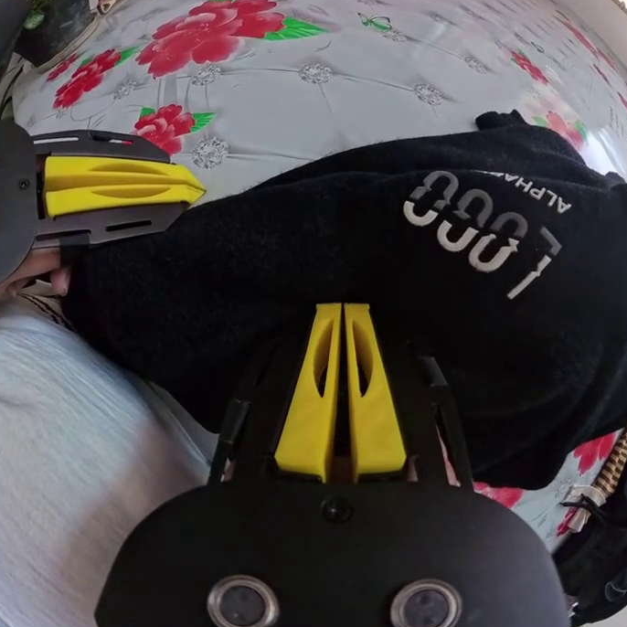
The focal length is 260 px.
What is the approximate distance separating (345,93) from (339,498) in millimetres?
294

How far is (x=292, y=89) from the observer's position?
194 mm

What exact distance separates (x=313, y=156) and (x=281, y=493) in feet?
0.74

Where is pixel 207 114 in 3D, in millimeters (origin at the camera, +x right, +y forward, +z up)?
(-105, 193, 190)

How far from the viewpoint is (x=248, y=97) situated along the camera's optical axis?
193 mm

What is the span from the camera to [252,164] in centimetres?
19.3

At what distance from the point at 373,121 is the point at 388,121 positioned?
16 mm

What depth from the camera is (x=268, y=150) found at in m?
0.19

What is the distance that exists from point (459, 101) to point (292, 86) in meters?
0.18

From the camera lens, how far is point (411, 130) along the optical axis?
19.5 centimetres

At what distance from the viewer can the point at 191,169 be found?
7.55 inches

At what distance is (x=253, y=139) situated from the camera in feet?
0.63

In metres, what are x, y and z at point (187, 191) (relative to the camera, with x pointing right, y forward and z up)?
(-0.097, 0.171, 0.092)

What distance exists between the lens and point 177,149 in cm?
19.2

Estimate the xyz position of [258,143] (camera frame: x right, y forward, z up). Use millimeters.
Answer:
(-50, 193, 148)

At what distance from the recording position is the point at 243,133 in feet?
0.63

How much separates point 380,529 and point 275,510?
22 millimetres
